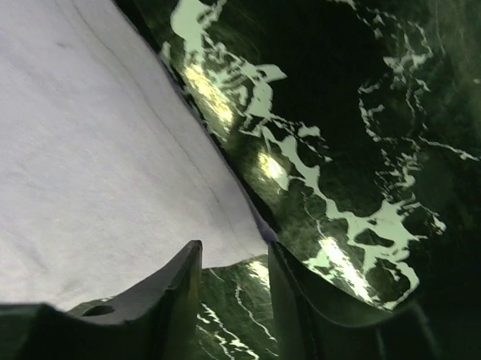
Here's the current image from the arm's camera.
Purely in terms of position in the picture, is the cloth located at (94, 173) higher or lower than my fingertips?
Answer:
Higher.
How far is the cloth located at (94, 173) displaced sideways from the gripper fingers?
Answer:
Left 6.7 cm.
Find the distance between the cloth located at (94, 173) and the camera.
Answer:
~15.9 cm.
